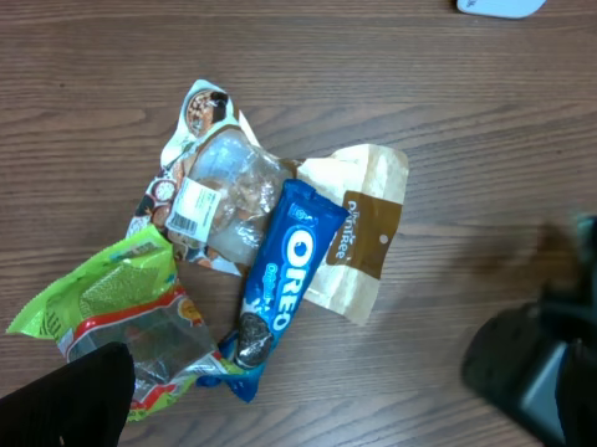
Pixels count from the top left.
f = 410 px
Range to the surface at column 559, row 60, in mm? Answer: Approximately 410 millimeters.
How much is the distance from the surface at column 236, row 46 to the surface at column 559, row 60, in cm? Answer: It's about 34.2 centimeters.
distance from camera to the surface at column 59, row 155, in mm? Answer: 379 millimeters or so.
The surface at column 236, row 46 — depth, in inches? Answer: The surface at column 236, row 46 sits about 15.5 inches away.
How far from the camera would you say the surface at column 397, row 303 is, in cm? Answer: 38.8 centimeters.
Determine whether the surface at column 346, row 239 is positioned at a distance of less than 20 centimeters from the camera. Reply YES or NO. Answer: NO.
